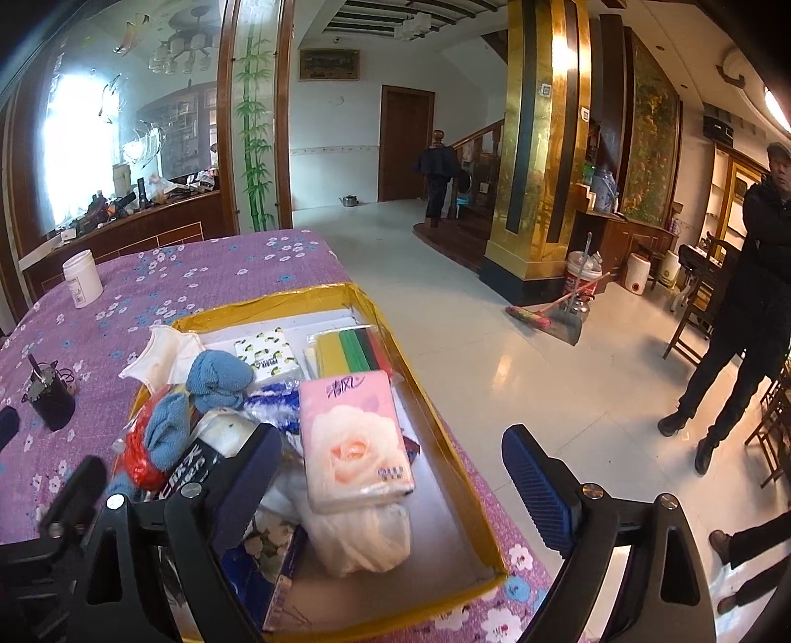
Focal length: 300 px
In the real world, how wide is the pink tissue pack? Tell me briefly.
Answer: It measures about 5.4 cm.
